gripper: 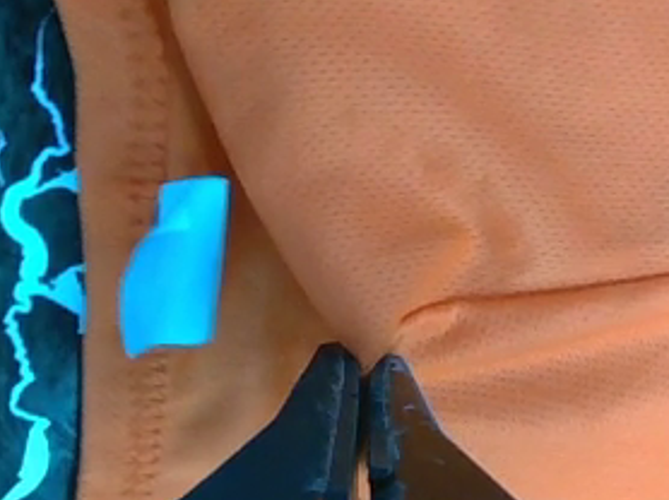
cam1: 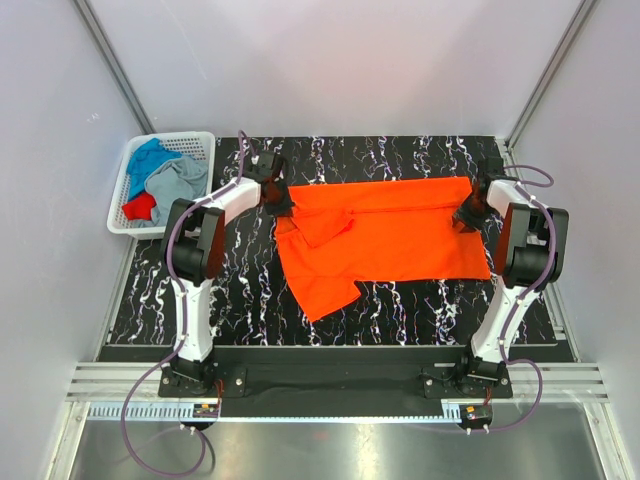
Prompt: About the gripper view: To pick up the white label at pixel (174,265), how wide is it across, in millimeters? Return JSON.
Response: {"answer_mm": 15}

